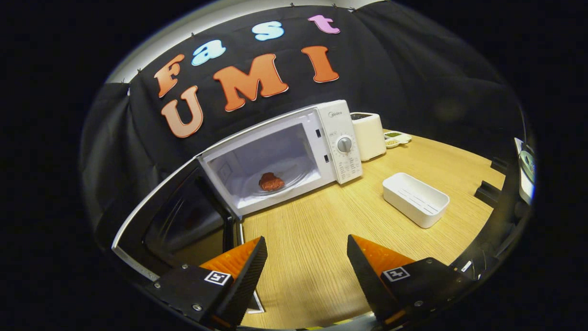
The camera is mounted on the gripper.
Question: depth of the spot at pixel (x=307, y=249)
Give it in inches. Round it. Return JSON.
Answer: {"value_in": 10}

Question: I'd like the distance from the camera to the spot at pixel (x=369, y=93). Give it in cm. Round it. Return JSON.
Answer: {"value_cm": 76}

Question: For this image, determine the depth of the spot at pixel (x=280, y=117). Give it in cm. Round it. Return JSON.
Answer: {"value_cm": 35}

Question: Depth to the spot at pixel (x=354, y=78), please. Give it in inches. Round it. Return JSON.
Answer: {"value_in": 29}

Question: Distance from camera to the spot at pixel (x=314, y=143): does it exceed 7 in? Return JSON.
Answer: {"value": true}

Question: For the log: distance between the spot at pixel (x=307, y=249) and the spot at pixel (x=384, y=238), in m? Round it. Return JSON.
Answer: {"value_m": 0.15}

